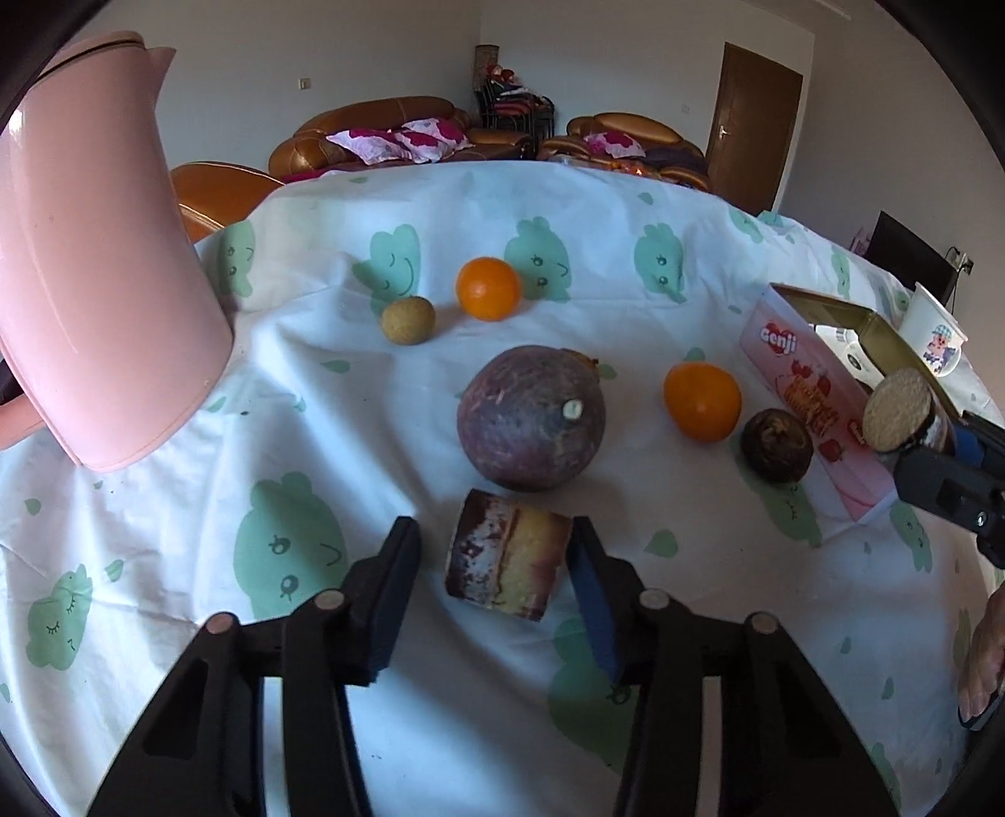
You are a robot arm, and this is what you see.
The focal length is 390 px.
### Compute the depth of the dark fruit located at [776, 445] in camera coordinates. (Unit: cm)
It's 13.7 centimeters away.

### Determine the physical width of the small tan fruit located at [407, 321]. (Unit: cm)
Around 2.8 centimeters across.

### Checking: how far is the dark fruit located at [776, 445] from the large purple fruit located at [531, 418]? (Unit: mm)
Around 119 millimeters, point to point.

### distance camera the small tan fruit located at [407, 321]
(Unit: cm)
It's about 17.9 centimeters away.

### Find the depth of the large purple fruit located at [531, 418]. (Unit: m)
About 0.110 meters.

